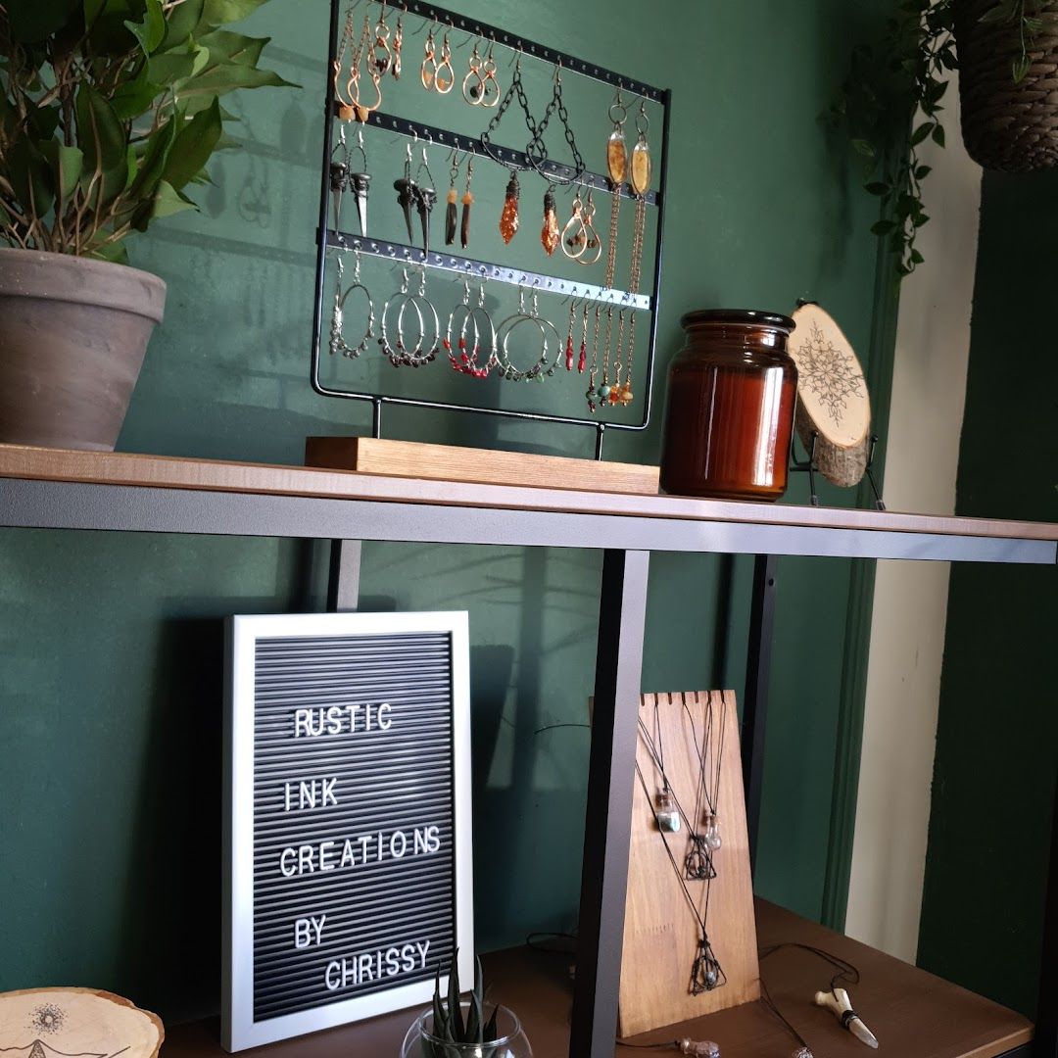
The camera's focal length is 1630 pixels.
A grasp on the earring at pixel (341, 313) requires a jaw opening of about 0.026 meters.
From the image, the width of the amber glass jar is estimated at 0.084 meters.
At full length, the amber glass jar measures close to 0.129 meters.
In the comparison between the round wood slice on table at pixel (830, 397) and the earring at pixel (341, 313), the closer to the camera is the earring.
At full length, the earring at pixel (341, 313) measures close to 0.072 meters.
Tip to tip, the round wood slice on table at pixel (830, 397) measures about 0.151 meters.
